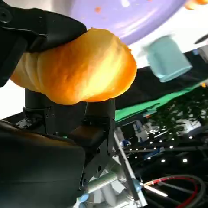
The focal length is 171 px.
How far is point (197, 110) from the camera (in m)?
3.341
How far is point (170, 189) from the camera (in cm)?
407.9
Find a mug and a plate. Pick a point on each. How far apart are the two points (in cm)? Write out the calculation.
Mug: pixel (167, 58), depth ≈ 40.4 cm
Plate: pixel (130, 13), depth ≈ 26.4 cm
Difference in the image plane ≈ 12.8 cm
Depth difference = 40.4 − 26.4 = 14.0 cm
Total distance = √(difference in the image plane² + depth difference²) = √(12.8² + 14.0²) = 19.0 cm
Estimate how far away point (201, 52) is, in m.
0.943
